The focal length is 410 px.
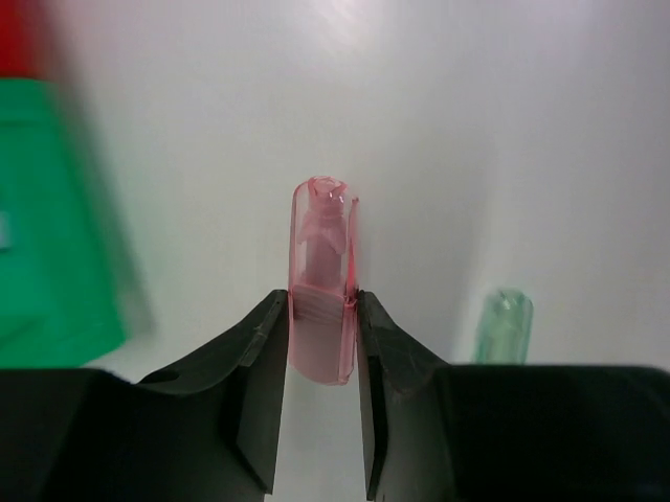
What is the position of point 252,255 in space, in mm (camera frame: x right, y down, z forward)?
(-43, 0, 206)

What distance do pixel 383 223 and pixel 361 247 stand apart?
16 millimetres

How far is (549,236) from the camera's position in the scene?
0.622ft

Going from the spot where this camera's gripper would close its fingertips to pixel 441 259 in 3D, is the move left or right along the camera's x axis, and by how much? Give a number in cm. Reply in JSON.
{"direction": "right", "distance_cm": 5.6}

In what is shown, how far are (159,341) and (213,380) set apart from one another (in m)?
0.176

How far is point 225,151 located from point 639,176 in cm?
18.5

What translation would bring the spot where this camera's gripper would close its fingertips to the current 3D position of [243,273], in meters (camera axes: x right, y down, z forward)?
(-0.043, -0.008, 0.060)

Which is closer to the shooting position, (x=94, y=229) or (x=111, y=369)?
(x=94, y=229)

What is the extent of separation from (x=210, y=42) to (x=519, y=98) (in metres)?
0.134

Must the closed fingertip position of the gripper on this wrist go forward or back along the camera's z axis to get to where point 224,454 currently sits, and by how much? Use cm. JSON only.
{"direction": "back", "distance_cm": 8.5}

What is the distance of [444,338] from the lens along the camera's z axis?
21.2 centimetres

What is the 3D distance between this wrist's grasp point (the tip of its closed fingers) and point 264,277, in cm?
6.8

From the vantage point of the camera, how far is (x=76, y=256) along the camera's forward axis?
173 mm

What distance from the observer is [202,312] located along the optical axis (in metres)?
0.220

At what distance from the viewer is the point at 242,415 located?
7.4cm

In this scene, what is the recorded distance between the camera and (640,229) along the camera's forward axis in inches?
7.27

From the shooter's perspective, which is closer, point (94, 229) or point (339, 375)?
point (339, 375)

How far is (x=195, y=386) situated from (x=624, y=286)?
20.5 cm

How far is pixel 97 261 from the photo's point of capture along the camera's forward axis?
0.593 feet

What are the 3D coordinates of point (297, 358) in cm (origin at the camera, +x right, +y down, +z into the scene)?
(-1.5, 3.7, 14.8)

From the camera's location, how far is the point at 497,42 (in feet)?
0.542

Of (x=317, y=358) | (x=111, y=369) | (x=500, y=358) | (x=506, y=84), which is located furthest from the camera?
(x=111, y=369)

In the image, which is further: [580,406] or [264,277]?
[264,277]

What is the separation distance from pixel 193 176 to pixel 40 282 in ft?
0.259

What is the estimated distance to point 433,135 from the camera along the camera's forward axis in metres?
0.180

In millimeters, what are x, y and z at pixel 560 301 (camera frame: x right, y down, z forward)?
(110, 22, 200)

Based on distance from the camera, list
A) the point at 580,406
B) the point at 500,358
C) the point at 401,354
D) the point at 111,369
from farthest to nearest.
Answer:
the point at 111,369 > the point at 500,358 > the point at 401,354 > the point at 580,406
